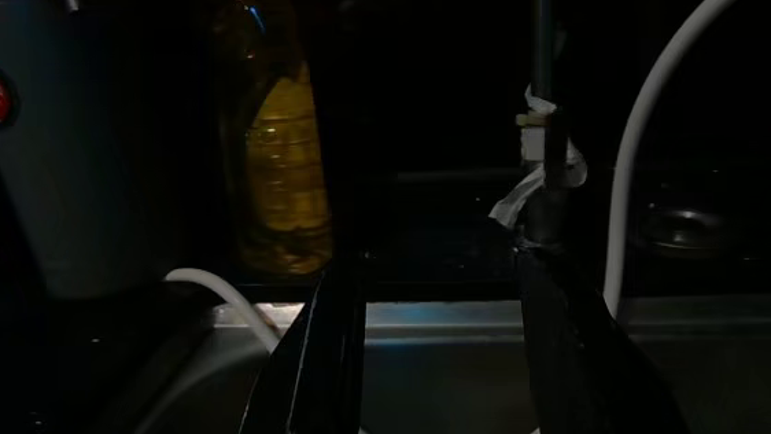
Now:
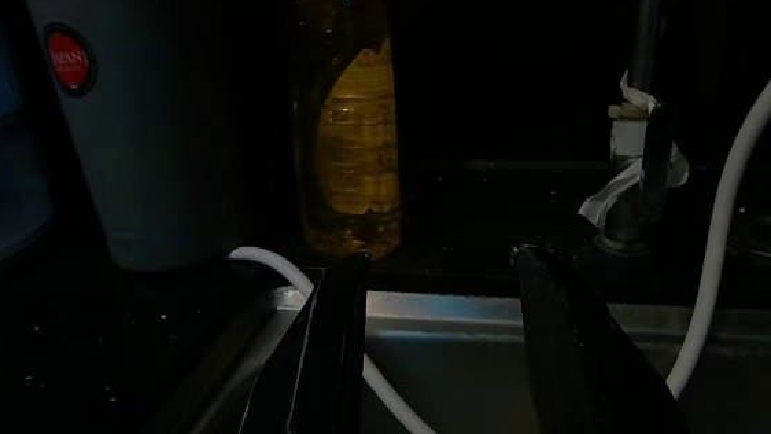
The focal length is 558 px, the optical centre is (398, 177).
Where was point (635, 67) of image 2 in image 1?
[536, 78]
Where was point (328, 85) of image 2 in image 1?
[254, 108]
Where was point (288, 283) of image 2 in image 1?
[224, 301]
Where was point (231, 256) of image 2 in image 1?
[166, 278]
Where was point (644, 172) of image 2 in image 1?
[545, 174]
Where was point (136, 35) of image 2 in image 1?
[57, 68]
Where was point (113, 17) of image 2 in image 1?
[33, 52]
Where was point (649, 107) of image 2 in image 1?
[550, 114]
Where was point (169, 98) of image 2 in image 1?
[94, 127]
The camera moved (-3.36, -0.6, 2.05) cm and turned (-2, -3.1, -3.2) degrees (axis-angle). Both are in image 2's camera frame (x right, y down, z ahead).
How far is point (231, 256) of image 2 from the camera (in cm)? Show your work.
Same point in image 1: (166, 278)
Lens distortion: small
With the camera's turn undone = (166, 278) rotated by (2, 3.1, 3.2) degrees = (197, 244)
Disparity in x = 197 - 231 = -34 px
Pixels from centre = 197 - 398 = -201 px
Depth = (focal length · move right - pixels from centre · move ahead) / disparity = (558 · (-3.36) - (-201) · 2.05) / (-34) = (-1874.88 - (-412.05)) / (-34) = -1462.83 / (-34) = 43.0 cm
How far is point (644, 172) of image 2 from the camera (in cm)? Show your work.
Same point in image 1: (545, 174)
Lens distortion: small
With the camera's turn undone = (545, 174) rotated by (2, 3.1, 3.2) degrees = (578, 164)
Disparity in x = 578 - 644 = -66 px
Pixels from centre = 578 - 398 = 180 px
Depth = (focal length · move right - pixels from centre · move ahead) / disparity = (558 · (-3.36) - 180 · 2.05) / (-66) = (-1874.88 - 369) / (-66) = -2243.88 / (-66) = 34.0 cm
